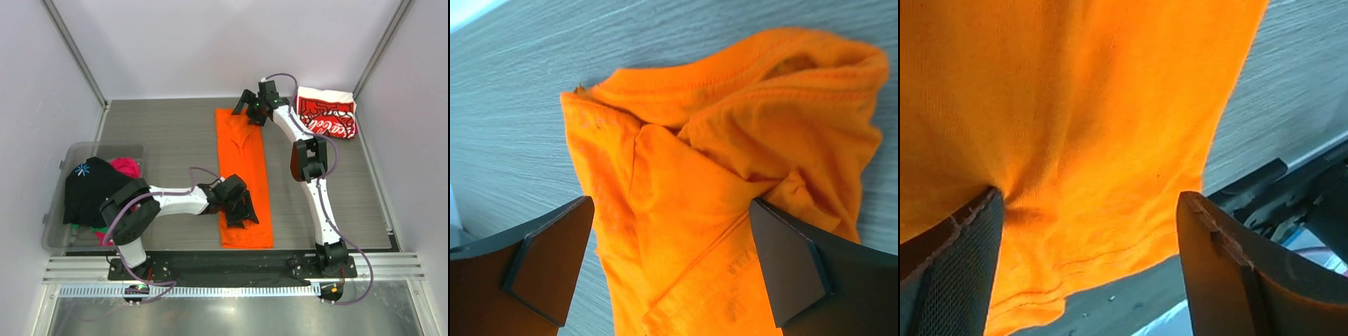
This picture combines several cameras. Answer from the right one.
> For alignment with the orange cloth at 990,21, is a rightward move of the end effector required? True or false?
false
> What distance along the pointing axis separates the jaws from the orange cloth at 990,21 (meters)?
approx. 0.007 m
